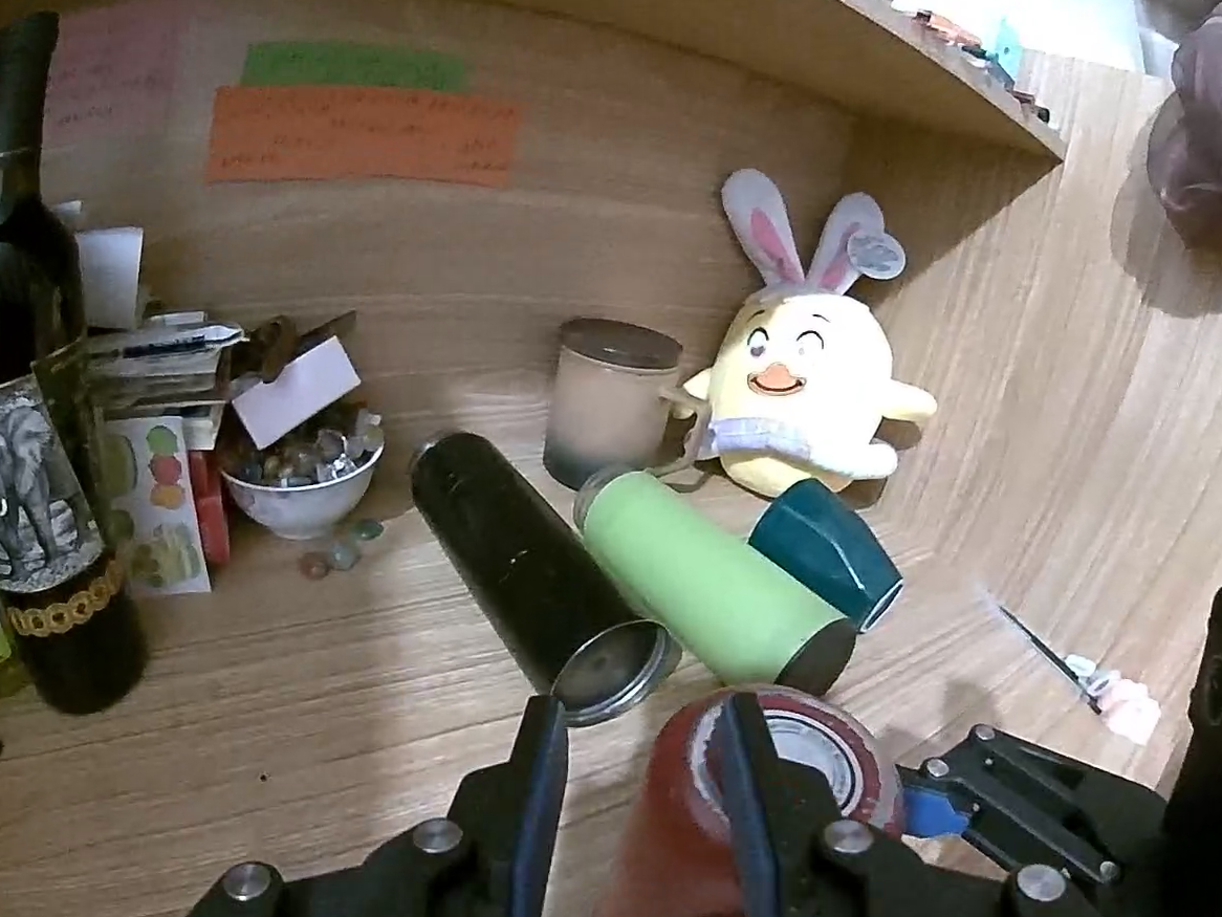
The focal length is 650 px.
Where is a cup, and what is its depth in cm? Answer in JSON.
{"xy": [808, 535], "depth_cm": 38.6}
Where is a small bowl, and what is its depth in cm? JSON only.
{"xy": [296, 511], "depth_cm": 32.8}
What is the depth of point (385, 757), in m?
0.252
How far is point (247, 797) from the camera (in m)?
0.213
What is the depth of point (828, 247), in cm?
50.3
